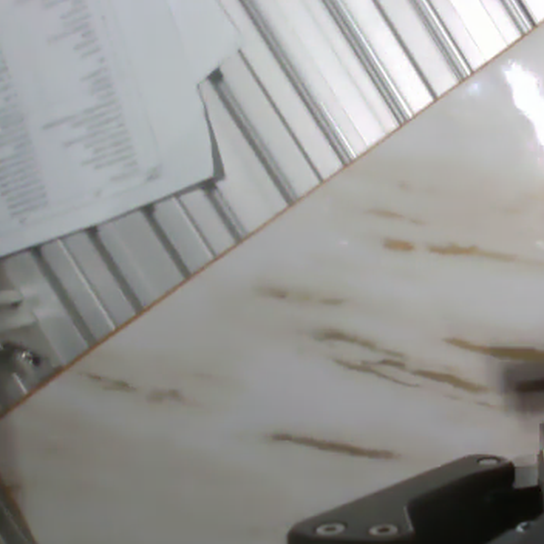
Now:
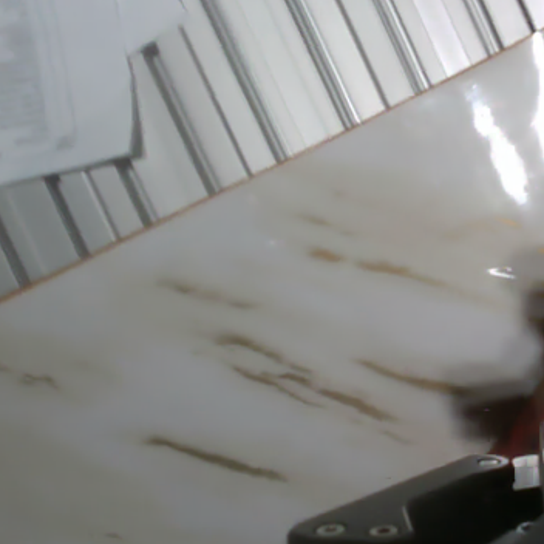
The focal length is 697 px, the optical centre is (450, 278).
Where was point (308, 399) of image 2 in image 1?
[401, 378]
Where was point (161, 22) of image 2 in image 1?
[221, 49]
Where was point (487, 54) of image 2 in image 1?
[521, 33]
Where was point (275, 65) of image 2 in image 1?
[329, 77]
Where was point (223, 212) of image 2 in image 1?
[302, 219]
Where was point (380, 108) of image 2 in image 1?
[429, 100]
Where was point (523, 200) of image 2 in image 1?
out of view
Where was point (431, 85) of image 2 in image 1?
[473, 71]
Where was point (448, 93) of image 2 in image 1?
[489, 76]
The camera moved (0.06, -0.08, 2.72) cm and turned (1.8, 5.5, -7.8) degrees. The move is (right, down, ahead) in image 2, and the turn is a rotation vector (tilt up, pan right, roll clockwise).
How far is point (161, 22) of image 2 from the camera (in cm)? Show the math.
In image 1: (221, 49)
Lens distortion: small
Without the rotation = (221, 49) rotated by (-1.8, -5.5, 7.8) degrees = (180, 31)
Disparity in x = 180 - 161 = 19 px
Pixels from centre = 180 - 450 = -270 px
Depth = (focal length * move right - pixels from centre * move ahead) / disparity = (697 * 0.06 - (-270) * 2.72) / 19 = (41.82 - (-734.4)) / 19 = 776.22 / 19 = 40.9 cm
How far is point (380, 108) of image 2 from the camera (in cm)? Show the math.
In image 1: (429, 100)
Lens distortion: small
Without the rotation = (429, 100) rotated by (-1.8, -5.5, 7.8) degrees = (385, 116)
Disparity in y = 116 - 108 = 8 px, too small to triangulate
Depth: about 39.7 cm
